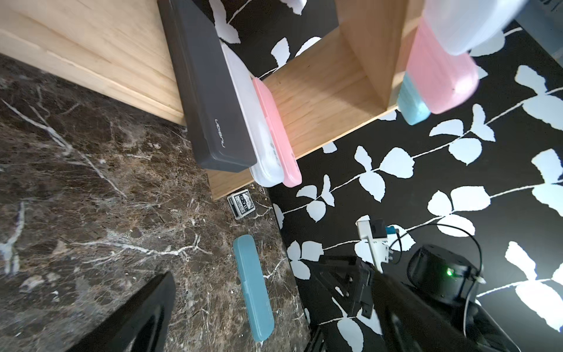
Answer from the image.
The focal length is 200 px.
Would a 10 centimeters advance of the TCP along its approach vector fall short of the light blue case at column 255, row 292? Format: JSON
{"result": true}
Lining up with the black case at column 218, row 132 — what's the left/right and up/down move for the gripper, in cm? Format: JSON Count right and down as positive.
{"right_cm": -5.3, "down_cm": -3.7}
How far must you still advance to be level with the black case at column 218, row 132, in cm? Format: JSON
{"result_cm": 11.1}
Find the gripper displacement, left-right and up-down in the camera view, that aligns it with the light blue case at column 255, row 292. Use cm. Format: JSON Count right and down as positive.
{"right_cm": -5.0, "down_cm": 36.4}
